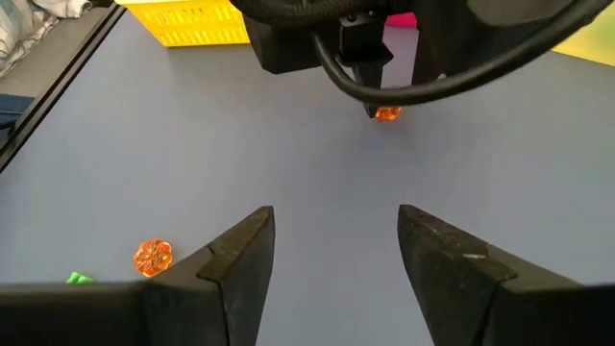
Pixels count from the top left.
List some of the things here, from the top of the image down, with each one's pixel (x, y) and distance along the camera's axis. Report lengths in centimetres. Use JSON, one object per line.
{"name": "yellow object", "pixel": [174, 23], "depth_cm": 27.2}
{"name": "green plastic toy", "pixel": [75, 278], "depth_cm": 20.0}

